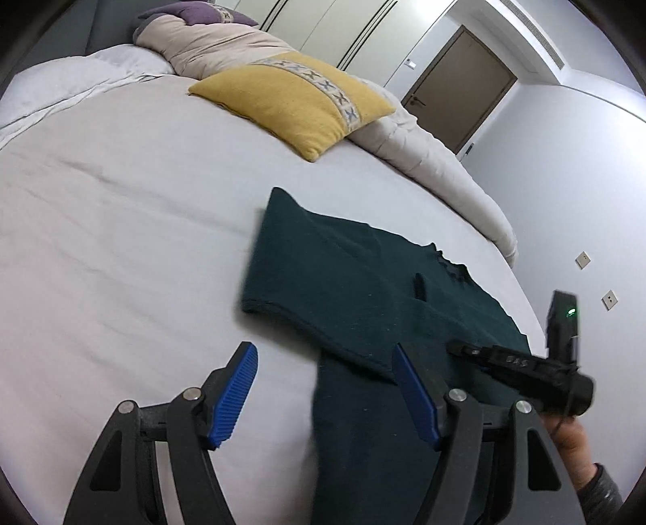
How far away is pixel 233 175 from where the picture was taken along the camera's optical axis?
286 millimetres

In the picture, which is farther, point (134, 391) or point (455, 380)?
point (455, 380)

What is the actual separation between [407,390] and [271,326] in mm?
119

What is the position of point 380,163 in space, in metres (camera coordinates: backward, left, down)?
(-0.678, -0.179, -0.340)

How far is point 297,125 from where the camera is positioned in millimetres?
420

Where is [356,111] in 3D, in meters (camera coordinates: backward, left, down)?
(-0.506, -0.087, -0.405)

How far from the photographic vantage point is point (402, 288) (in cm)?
28.0

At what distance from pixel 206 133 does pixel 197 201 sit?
198 millimetres

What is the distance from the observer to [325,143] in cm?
44.8

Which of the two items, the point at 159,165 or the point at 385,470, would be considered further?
the point at 159,165

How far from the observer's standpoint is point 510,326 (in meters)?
0.390

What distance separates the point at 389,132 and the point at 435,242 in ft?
1.334

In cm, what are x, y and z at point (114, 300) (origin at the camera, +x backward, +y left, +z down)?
(-12.9, 14.4, 1.7)

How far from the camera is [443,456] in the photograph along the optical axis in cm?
4.8

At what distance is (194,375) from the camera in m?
0.132

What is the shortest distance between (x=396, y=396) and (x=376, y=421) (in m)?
0.030

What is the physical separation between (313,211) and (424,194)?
0.538 metres

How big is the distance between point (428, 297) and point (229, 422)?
0.868 feet

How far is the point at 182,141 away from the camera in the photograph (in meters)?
0.284

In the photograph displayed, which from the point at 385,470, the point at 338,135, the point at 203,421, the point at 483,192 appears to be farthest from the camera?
the point at 483,192

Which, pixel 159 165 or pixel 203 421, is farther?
pixel 159 165

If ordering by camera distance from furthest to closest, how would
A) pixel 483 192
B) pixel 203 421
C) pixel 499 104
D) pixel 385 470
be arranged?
1. pixel 499 104
2. pixel 483 192
3. pixel 385 470
4. pixel 203 421

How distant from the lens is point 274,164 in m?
0.355
